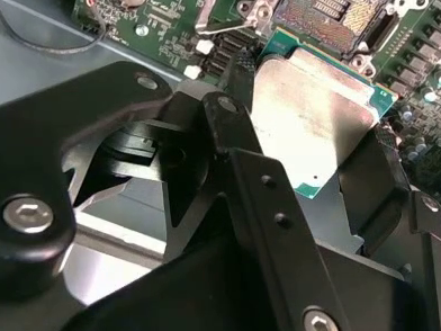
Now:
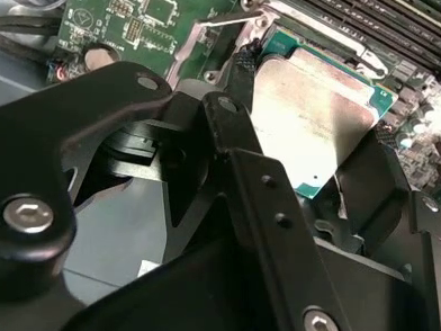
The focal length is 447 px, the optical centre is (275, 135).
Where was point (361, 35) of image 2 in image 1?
out of view
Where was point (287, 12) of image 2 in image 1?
out of view
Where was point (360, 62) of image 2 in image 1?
out of view
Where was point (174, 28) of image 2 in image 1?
out of view
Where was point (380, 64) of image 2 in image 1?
out of view
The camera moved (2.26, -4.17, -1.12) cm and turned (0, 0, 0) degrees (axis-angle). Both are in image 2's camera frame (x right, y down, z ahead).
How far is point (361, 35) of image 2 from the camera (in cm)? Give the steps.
Match in image 1: out of view, so can't triangulate
Depth ≈ 27.0 cm
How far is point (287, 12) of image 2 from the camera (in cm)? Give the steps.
Match in image 1: out of view, so can't triangulate
Depth ≈ 26.3 cm
